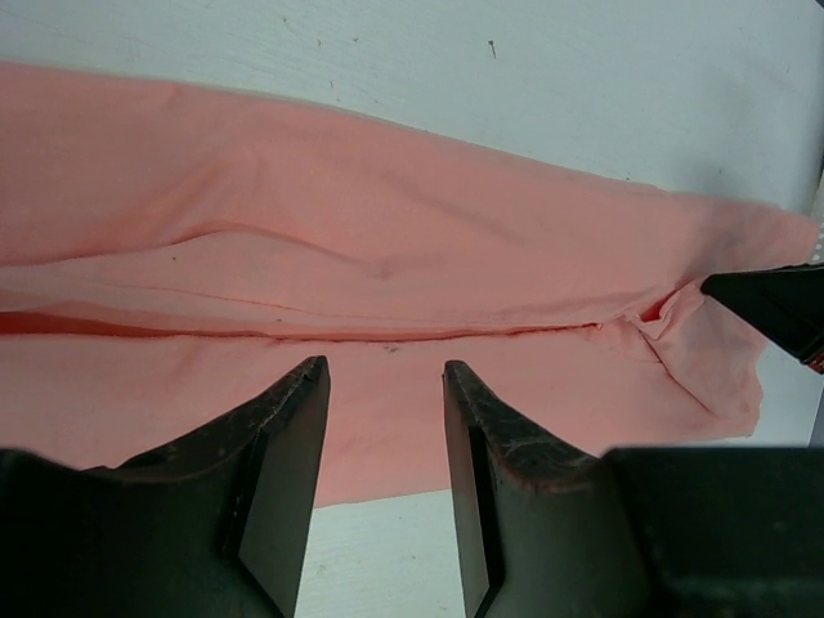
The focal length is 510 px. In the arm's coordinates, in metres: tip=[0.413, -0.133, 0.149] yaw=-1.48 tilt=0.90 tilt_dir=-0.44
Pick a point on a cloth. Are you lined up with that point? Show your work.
Cloth: pixel (201, 238)
Going straight down, the gripper lands at: (260, 317)
Error right in the image ≈ -0.027 m
Error up in the image ≈ 0.039 m
Image right, in the arm's axes = (cos(yaw), sin(yaw)) = (cos(-1.48), sin(-1.48)) = (0.091, -0.996)
Image up, in the arm's axes = (-sin(yaw), cos(yaw)) = (0.996, 0.091)
Move = error right × image right + error up × image up = -0.027 × (0.091, -0.996) + 0.039 × (0.996, 0.091) = (0.036, 0.030) m
New position = tip + move = (0.413, -0.133) + (0.036, 0.030) = (0.449, -0.103) m
Distance to move = √(0.036² + 0.030²) = 0.047 m
Lined up (within 0.02 m)? 0.047 ≥ 0.02, so no
